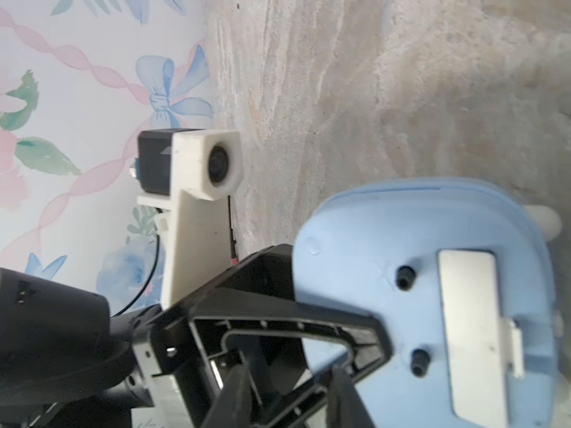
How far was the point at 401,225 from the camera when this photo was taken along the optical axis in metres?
0.122

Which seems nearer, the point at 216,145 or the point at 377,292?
the point at 377,292

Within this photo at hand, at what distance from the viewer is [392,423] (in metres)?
0.143

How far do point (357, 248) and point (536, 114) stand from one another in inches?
3.21

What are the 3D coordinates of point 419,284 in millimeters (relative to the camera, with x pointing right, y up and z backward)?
(46, -22, -124)

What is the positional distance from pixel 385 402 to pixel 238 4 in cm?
39.3

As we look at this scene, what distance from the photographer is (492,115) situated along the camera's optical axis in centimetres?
14.5

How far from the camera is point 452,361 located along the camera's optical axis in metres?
0.124

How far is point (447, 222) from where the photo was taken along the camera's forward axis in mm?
114

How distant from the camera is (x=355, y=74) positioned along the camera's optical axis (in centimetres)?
22.5

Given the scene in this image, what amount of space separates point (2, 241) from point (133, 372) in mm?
491

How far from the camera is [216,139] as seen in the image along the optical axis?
177 mm

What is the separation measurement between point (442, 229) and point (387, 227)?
0.058 ft

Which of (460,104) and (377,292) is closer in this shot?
(377,292)

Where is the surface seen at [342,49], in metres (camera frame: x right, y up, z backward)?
(0.038, 0.103, -0.232)

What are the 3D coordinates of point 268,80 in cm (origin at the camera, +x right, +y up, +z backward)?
(-1.7, 12.5, -35.2)

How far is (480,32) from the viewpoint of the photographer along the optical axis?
142mm

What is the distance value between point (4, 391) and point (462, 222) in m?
0.208

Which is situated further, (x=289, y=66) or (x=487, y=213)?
(x=289, y=66)

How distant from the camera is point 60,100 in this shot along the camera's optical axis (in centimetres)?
55.5

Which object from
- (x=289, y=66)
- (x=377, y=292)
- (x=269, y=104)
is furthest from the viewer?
(x=269, y=104)

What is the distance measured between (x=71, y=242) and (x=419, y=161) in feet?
1.922

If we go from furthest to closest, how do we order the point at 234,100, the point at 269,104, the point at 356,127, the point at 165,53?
the point at 165,53 → the point at 234,100 → the point at 269,104 → the point at 356,127
